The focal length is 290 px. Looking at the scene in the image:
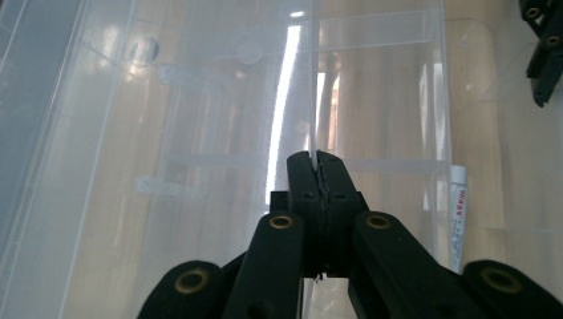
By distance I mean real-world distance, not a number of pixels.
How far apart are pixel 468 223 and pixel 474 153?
65mm

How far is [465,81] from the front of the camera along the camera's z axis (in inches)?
11.11

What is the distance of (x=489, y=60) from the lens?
0.280 m

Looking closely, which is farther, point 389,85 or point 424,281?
point 389,85

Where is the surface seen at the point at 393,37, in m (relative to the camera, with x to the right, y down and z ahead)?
(0.122, -0.133, 0.313)

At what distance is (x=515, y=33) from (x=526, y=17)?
5.49 inches

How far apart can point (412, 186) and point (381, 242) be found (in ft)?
0.769

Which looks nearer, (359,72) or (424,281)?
(424,281)

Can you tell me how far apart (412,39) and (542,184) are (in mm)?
182

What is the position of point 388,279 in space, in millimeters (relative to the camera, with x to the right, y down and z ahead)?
(20, 23, 55)

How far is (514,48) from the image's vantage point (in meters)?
0.275

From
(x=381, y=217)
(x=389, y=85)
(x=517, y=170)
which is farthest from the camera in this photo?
(x=389, y=85)

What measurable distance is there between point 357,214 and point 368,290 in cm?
1.8

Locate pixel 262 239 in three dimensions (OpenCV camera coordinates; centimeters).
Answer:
(-0.5, 1.8, 6.7)

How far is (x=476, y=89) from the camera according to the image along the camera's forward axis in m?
0.278

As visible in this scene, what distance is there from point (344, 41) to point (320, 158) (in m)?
0.264

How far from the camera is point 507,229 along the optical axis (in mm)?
246

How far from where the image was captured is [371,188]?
0.286 m

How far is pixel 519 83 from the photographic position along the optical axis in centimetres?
26.8

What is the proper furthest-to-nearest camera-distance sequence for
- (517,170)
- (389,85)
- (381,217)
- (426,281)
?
(389,85), (517,170), (381,217), (426,281)

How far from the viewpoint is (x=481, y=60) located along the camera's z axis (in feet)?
0.925

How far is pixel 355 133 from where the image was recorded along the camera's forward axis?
302 mm

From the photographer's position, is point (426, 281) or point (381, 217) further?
point (381, 217)
